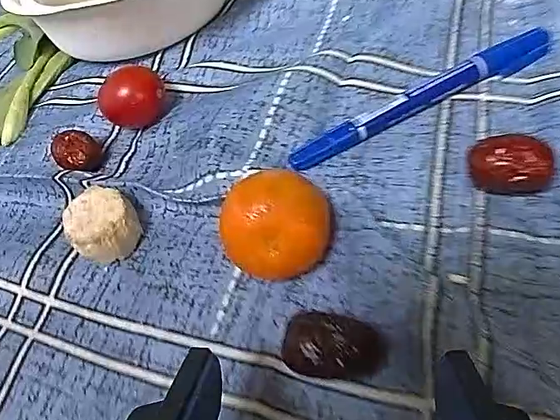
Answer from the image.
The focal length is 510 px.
> Measure the dark wrinkled date at 321,345 for me, longest side. Reply in plain English.
End to end, the dark wrinkled date at 321,345 spans about 2.7 cm.
> Would you say the dark wrinkled date at 321,345 is wider than 3 cm? Yes or no?
no
> Set the gripper width for the orange at 275,225: how wide is it? Reply in plain English.
The width across the orange at 275,225 works out to 3.4 cm.
> How far back from the lens is the dark wrinkled date at 321,345? Reply in plain English.
The distance from the camera to the dark wrinkled date at 321,345 is 13.3 cm.
